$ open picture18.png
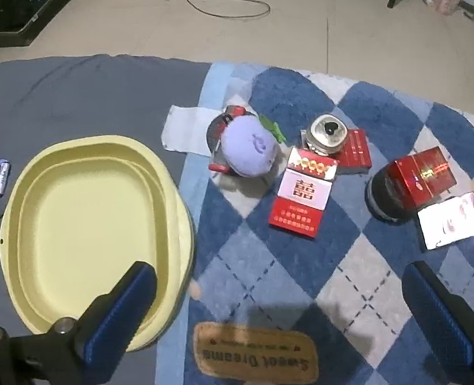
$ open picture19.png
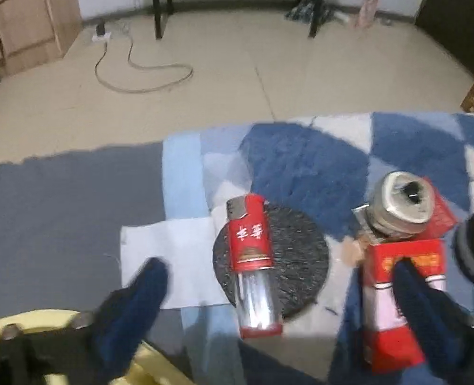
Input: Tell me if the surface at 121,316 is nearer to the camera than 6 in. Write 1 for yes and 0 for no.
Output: 1
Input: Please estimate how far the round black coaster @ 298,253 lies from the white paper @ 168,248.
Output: Roughly 3.8 in.
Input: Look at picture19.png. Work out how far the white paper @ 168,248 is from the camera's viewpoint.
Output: Roughly 8.2 in.
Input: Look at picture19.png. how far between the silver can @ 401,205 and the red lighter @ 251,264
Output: Roughly 4.3 in.
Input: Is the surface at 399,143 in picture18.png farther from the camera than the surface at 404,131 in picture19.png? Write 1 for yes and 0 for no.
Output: 1
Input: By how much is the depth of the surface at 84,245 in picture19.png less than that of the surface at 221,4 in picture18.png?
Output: 36.8 in.
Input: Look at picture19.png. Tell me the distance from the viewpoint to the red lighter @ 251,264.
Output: Roughly 5.9 in.
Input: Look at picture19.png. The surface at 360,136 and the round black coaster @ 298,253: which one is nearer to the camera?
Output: The round black coaster @ 298,253.
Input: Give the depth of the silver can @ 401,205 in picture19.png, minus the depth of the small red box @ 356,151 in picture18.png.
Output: -6.5 in.
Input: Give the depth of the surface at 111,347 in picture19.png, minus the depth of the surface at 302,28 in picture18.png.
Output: -40.1 in.
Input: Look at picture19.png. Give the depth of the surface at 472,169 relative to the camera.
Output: Roughly 9.8 in.
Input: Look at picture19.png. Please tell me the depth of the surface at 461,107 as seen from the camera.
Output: Roughly 41.9 in.
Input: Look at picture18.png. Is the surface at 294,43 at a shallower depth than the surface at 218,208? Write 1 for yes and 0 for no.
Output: 0
